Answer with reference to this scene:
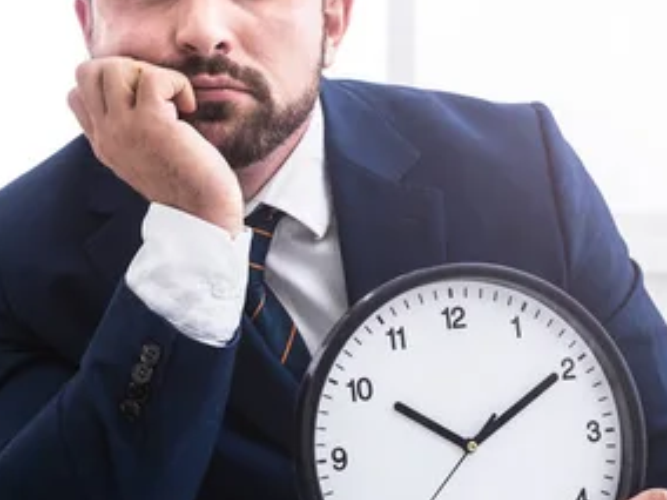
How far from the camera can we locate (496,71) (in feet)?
10.3

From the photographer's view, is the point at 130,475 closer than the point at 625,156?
Yes

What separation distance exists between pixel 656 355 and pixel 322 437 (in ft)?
1.66

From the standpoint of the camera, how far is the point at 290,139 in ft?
5.71

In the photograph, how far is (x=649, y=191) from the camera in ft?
10.4

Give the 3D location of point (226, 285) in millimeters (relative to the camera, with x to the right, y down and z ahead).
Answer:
(-87, 29, 1342)

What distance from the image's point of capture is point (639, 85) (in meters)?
3.17

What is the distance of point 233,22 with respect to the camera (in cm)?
164

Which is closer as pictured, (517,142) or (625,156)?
(517,142)

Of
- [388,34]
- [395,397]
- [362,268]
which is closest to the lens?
[395,397]

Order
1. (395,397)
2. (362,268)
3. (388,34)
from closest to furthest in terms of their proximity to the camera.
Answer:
(395,397)
(362,268)
(388,34)

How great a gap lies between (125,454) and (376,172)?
0.49 meters

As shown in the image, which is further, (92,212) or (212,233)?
(92,212)

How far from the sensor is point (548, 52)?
3.15 m

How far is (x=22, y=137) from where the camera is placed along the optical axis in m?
3.17

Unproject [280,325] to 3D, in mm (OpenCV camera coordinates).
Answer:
(-53, 75, 1641)

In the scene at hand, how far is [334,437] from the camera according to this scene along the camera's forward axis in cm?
129

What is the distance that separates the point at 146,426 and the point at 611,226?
0.67 metres

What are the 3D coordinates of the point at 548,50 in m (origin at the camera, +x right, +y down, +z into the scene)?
(0.41, -0.38, 3.15)

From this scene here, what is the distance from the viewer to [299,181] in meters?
1.74

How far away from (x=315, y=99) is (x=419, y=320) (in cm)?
51

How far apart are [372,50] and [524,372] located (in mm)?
1898

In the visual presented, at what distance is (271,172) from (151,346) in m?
0.46
